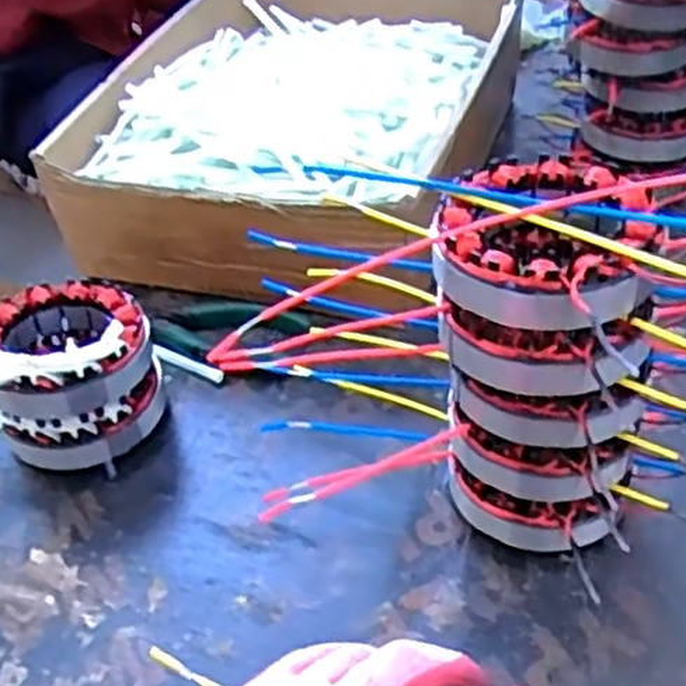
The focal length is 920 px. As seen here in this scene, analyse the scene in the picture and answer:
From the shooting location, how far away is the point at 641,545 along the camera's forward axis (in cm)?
42.7

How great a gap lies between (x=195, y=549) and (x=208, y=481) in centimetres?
4.3

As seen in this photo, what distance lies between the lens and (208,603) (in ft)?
1.383

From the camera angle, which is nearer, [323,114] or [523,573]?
[523,573]

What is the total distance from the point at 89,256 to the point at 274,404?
0.569 feet

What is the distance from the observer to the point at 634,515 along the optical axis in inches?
17.30

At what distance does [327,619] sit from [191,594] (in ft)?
0.216

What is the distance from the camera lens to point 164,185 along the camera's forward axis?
0.549 m

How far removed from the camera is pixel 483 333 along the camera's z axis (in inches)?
13.81

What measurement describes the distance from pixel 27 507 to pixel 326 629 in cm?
17.4

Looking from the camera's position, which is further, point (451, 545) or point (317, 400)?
point (317, 400)

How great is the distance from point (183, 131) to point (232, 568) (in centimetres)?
28.3

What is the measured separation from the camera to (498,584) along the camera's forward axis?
41.6 centimetres

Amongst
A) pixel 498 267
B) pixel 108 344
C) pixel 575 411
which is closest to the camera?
pixel 498 267

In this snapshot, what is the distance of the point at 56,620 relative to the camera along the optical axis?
0.423 meters

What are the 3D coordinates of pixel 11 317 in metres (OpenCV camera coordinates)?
(-0.173, -0.013, 0.485)

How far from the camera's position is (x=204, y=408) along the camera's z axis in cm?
51.7

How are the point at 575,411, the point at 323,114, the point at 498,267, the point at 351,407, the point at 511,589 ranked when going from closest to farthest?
1. the point at 498,267
2. the point at 575,411
3. the point at 511,589
4. the point at 351,407
5. the point at 323,114

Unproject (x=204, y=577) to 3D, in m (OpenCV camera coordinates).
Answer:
(-0.066, 0.111, 0.431)

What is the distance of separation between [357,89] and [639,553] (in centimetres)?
34.9

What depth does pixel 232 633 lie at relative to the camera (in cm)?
41.3

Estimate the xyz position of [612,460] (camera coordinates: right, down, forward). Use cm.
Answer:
(11.7, 5.1, 39.1)

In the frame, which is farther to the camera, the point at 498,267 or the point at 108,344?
the point at 108,344
